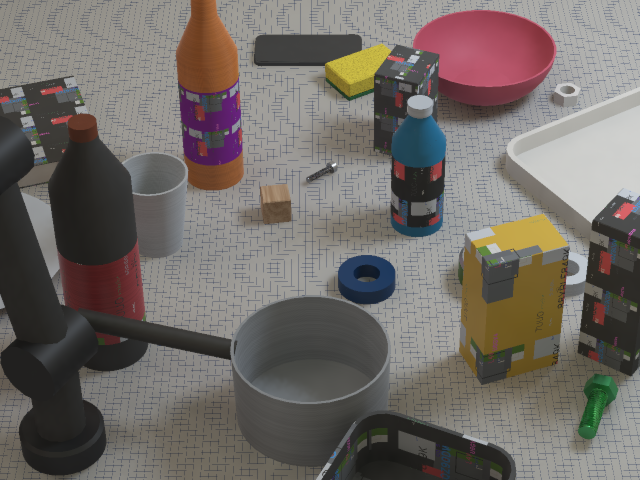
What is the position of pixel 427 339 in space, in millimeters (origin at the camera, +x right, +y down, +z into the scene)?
(123, 114, 1906)

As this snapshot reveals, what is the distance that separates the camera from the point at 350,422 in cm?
172.5

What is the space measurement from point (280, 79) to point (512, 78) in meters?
0.324

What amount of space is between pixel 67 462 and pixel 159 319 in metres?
0.260

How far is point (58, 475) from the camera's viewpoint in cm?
174.3

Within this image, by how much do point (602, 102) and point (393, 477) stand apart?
72.0 cm

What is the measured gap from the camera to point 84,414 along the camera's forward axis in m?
1.753

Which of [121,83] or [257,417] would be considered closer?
[257,417]

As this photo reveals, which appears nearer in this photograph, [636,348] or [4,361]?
[4,361]

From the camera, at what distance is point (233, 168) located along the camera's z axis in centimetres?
212.3

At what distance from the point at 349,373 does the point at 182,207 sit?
0.307m

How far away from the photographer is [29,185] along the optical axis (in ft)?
7.034

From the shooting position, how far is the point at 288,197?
2.061m

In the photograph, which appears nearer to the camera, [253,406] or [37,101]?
[253,406]

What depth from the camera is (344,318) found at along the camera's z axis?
1.829 metres

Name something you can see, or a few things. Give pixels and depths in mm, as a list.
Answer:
- bottle (97, 238): 1752 mm
- sponge (356, 71): 2290 mm

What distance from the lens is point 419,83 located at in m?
2.102

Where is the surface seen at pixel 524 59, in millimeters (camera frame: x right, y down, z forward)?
(286, -252, 2325)
